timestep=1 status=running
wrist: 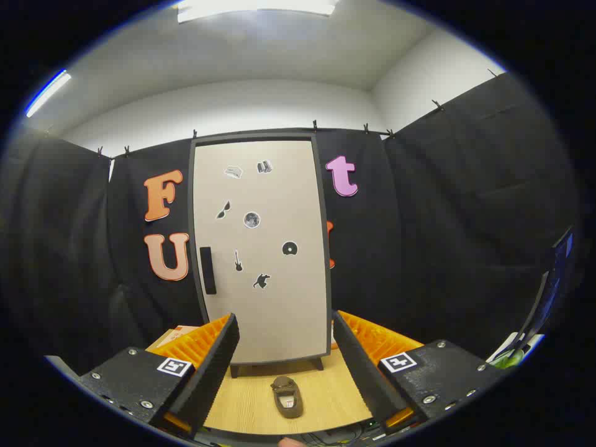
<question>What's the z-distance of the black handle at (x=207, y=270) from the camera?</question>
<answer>The distance between the lens and the black handle at (x=207, y=270) is 46.0 cm.</answer>
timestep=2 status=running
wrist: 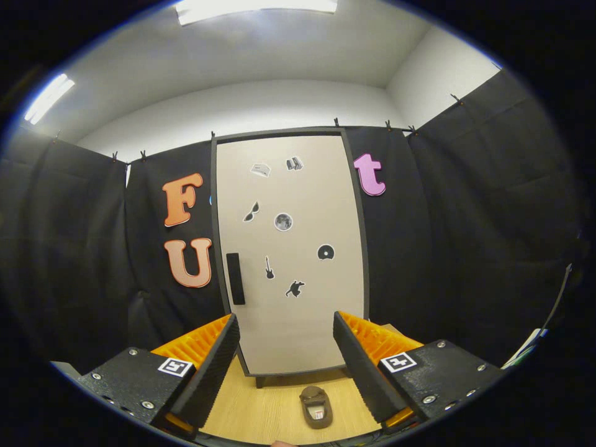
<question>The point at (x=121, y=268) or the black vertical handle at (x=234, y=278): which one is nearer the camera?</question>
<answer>Depth-wise, of the point at (x=121, y=268) and the black vertical handle at (x=234, y=278), the nearer is the black vertical handle at (x=234, y=278).</answer>
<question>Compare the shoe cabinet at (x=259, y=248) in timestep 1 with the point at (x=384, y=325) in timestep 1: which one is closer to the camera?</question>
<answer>Of the shoe cabinet at (x=259, y=248) in timestep 1 and the point at (x=384, y=325) in timestep 1, the shallower in depth is the shoe cabinet at (x=259, y=248) in timestep 1.</answer>
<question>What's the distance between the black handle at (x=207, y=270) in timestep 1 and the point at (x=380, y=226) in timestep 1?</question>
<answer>The actual distance between the black handle at (x=207, y=270) in timestep 1 and the point at (x=380, y=226) in timestep 1 is close to 100.2 cm.</answer>
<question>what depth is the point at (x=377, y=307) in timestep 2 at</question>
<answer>The point at (x=377, y=307) in timestep 2 is at a depth of 98.9 cm.</answer>
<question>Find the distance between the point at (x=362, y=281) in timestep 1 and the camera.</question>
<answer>From where the picture was taken, the point at (x=362, y=281) in timestep 1 is about 110.5 cm away.</answer>
